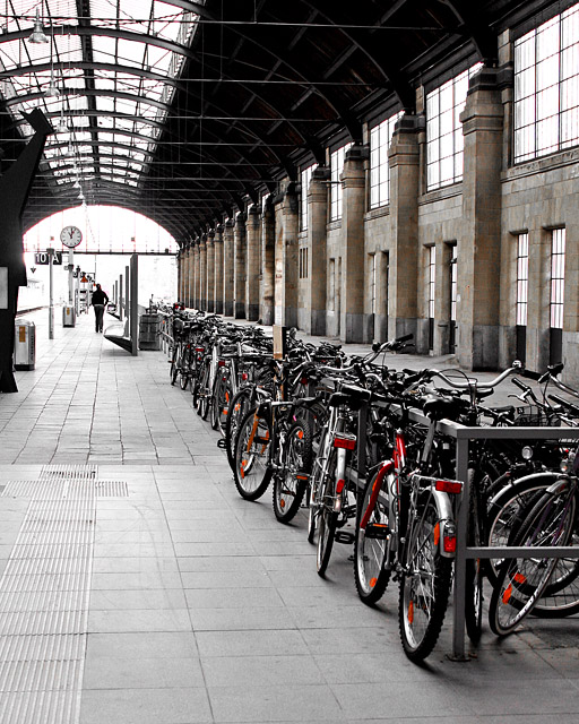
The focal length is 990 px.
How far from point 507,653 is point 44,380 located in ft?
47.9

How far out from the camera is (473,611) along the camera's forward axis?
14.8 ft

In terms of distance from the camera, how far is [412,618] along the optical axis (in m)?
4.36

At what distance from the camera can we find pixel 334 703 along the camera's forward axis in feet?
12.3

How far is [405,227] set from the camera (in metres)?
25.3

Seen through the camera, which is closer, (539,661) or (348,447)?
(539,661)

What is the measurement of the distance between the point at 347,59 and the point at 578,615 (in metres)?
24.0

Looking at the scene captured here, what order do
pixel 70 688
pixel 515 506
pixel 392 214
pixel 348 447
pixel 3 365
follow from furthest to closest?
pixel 392 214 > pixel 3 365 > pixel 348 447 > pixel 515 506 > pixel 70 688

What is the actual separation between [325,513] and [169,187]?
61651 millimetres

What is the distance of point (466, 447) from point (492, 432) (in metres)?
0.14

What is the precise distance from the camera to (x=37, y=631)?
4508 millimetres

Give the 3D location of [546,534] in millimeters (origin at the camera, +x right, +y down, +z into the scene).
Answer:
(1170, 785, 4520)

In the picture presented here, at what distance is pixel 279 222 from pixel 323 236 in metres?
6.61

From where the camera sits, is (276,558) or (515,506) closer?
(515,506)

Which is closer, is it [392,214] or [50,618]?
[50,618]

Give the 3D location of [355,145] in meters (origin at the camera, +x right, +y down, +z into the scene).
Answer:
(2.02, -6.63, 30.41)

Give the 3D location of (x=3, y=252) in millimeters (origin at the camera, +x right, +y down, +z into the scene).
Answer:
(-4224, -1614, 14695)

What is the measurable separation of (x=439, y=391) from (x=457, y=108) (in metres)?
18.3

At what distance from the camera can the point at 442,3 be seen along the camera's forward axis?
21.5 meters

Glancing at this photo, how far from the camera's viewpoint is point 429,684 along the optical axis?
3.96 m

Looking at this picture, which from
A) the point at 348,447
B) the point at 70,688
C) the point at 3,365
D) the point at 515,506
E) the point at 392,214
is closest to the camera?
the point at 70,688

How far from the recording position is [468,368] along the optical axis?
20.2 metres

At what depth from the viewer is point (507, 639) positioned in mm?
4586
